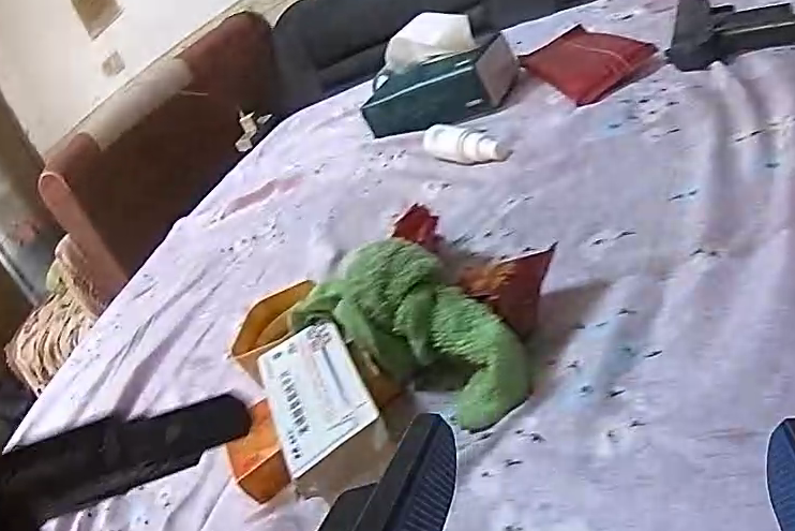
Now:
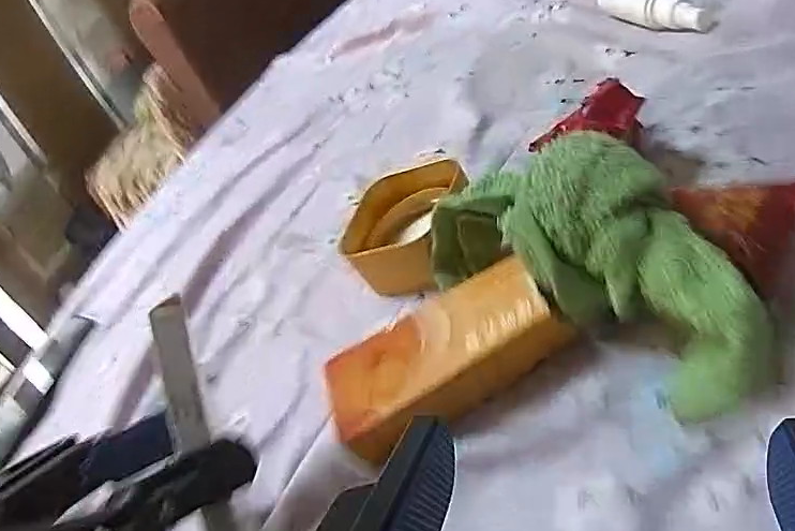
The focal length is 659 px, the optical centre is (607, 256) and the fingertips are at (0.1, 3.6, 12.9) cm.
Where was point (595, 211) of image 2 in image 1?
[397, 291]
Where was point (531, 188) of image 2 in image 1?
[350, 282]
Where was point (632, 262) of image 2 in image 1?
[425, 323]
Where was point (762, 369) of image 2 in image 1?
[520, 386]
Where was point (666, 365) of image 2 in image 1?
[456, 395]
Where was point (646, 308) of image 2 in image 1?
[439, 356]
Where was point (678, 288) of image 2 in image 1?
[456, 335]
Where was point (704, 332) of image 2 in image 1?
[474, 363]
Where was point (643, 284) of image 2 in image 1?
[434, 338]
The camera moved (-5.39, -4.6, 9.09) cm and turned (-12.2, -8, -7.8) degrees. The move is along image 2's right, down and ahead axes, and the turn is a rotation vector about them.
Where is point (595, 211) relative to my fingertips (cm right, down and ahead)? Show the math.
Same point in image 1: (397, 291)
Lens distortion: too large to triangulate
Depth by eye: about 22.0 cm
Right of the camera = (x - centre x) * depth / focal length = (595 - 607) * 22.0 / 659 = -0.4 cm
Down from the camera = (y - centre y) * depth / focal length = (211 - 256) * 22.0 / 659 = -1.5 cm
From the fingertips = (right, down, depth) - fingertips = (-0.4, -1.5, 22.0) - (0.1, 3.6, 12.9) = (-0.5, -5.1, 9.1) cm
Would closing now pinch that exact spot? no
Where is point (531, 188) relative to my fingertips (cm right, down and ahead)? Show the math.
Same point in image 1: (350, 282)
Lens distortion: too large to triangulate
Depth by eye: about 23.1 cm
Right of the camera = (x - centre x) * depth / focal length = (531 - 607) * 23.1 / 659 = -2.7 cm
Down from the camera = (y - centre y) * depth / focal length = (188 - 256) * 23.1 / 659 = -2.4 cm
From the fingertips = (right, down, depth) - fingertips = (-2.7, -2.4, 23.1) - (0.1, 3.6, 12.9) = (-2.8, -6.0, 10.2) cm
Would closing now pinch that exact spot? no
